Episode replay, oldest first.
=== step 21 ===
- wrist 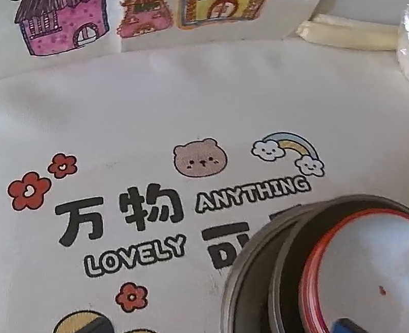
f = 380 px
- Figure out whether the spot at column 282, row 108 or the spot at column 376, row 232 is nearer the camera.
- the spot at column 376, row 232
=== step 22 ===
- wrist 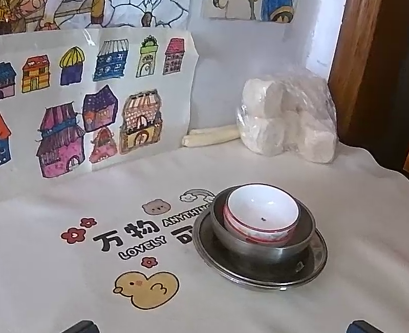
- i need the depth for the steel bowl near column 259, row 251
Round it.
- ~41 centimeters
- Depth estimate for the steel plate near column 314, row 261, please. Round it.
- ~44 centimeters
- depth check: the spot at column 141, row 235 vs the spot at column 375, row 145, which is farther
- the spot at column 375, row 145
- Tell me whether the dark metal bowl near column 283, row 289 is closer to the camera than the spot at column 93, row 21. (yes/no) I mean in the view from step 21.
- yes
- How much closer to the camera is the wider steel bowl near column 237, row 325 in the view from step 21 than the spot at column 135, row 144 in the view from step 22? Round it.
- 47 centimeters
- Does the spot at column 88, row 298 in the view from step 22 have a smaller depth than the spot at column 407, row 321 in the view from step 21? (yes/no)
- no
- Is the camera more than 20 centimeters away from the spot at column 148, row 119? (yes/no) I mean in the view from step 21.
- yes
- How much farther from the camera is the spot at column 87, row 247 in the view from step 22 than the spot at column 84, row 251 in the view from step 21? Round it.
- 22 centimeters
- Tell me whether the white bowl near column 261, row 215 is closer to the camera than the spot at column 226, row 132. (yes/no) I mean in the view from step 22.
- yes
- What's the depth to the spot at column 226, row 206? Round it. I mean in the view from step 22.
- ~45 centimeters
